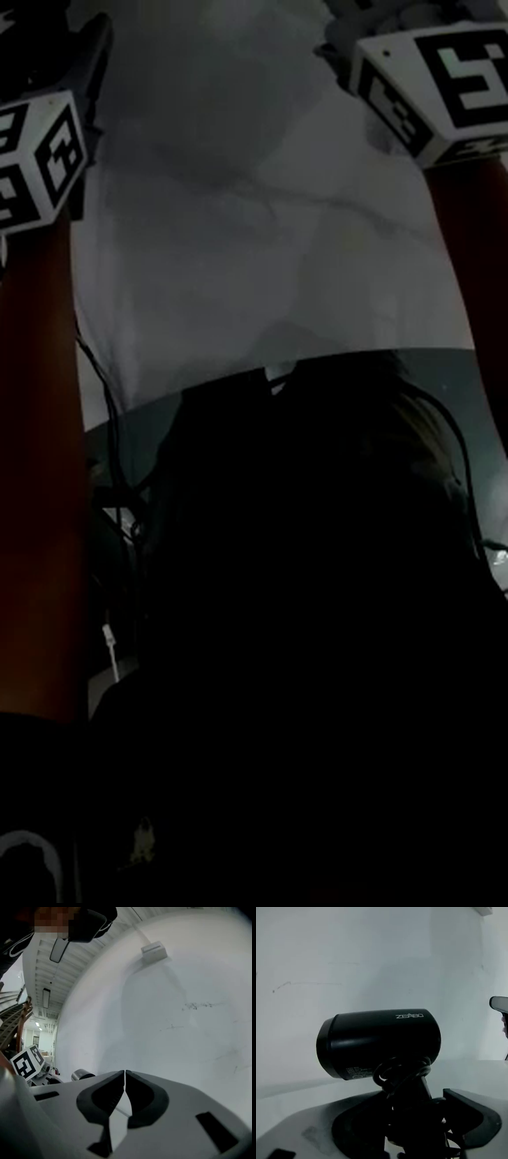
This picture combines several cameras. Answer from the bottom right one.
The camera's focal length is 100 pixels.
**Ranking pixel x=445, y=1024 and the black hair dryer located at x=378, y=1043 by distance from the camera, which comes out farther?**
Pixel x=445, y=1024

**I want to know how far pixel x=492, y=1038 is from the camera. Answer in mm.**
310 millimeters

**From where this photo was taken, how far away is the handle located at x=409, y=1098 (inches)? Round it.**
3 inches

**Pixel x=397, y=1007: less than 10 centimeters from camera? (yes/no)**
No

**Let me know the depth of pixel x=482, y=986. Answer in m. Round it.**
0.21 meters

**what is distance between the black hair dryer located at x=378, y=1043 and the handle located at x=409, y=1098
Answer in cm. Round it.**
6 centimeters

